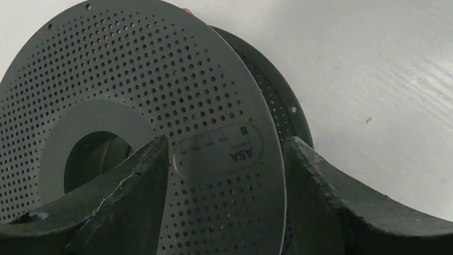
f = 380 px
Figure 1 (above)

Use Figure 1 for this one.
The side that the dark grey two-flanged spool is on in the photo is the left.
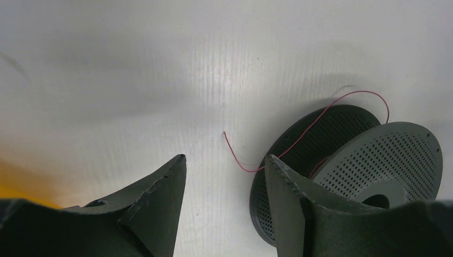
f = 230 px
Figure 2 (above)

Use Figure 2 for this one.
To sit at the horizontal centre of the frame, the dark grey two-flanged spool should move left.
